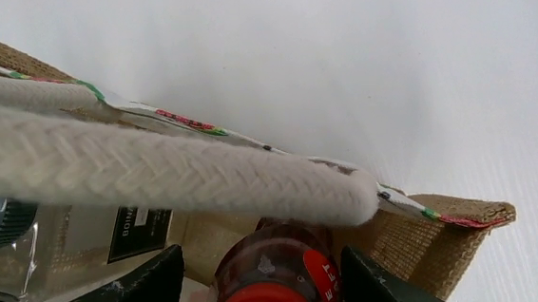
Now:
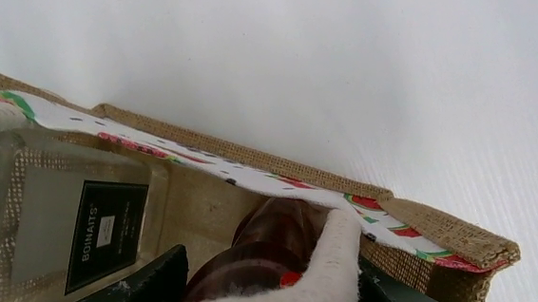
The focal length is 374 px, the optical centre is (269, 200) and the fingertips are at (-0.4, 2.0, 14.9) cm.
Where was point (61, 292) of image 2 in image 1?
[103, 261]
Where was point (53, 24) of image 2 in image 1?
[104, 34]
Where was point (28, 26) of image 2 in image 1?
[82, 36]
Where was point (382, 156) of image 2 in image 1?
[400, 163]
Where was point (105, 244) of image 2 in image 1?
[142, 224]
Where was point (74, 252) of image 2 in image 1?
[115, 230]
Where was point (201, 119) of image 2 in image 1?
[230, 123]
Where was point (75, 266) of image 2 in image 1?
[117, 239]
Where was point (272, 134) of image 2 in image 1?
[296, 139]
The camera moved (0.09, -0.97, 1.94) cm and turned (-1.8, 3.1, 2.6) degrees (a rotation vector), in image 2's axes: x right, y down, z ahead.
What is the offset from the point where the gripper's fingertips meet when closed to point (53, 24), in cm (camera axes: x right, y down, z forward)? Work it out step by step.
In image 1: (104, 34)
Lens distortion: small
With the camera's turn undone = (104, 34) rotated by (1.8, -3.1, -2.6) degrees = (69, 24)
Parallax in x = 69 - 53 = 16 px
Pixels from centre = 69 - 269 = -200 px
Depth = (focal length × move right - pixels from centre × move ahead) / parallax = (374 × 0.09 - (-200) × 1.94) / 16 = (33.66 - (-388)) / 16 = 421.66 / 16 = 26.4 cm
Right of the camera ≈ -15.5 cm
Down from the camera ≈ -12.7 cm
From the fingertips = (right, down, depth) - fingertips = (-15.5, -12.7, 26.4) - (-0.4, 2.0, 14.9) = (-15.1, -14.7, 11.5) cm
Between the fingers? no
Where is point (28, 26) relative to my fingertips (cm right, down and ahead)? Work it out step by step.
In image 1: (82, 36)
Lens distortion: small
With the camera's turn undone = (82, 36) rotated by (1.8, -3.1, -2.6) degrees = (45, 26)
Parallax in x = 45 - 28 = 17 px
Pixels from centre = 45 - 269 = -224 px
Depth = (focal length × move right - pixels from centre × move ahead) / parallax = (374 × 0.09 - (-224) × 1.94) / 17 = (33.66 - (-434.56)) / 17 = 468.22 / 17 = 27.5 cm
Right of the camera ≈ -18.0 cm
Down from the camera ≈ -13.1 cm
From the fingertips = (right, down, depth) - fingertips = (-18.0, -13.1, 27.5) - (-0.4, 2.0, 14.9) = (-17.6, -15.1, 12.6) cm
Between the fingers? no
